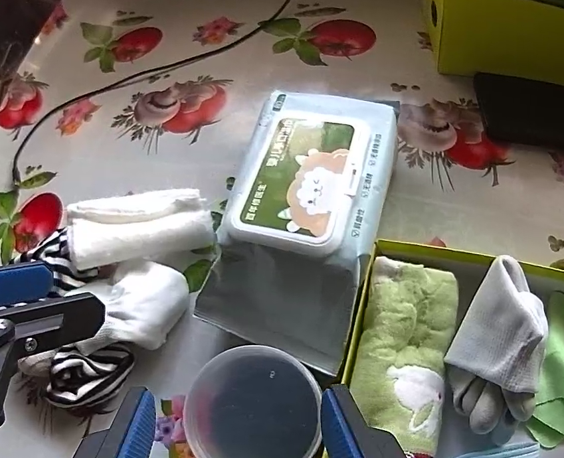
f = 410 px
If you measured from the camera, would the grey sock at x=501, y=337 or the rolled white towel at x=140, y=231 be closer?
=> The grey sock
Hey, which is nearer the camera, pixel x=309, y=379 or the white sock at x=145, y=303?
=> Pixel x=309, y=379
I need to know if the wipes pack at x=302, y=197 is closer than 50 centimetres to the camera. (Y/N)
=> Y
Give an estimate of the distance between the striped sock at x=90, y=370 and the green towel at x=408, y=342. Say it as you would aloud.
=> Twenty centimetres
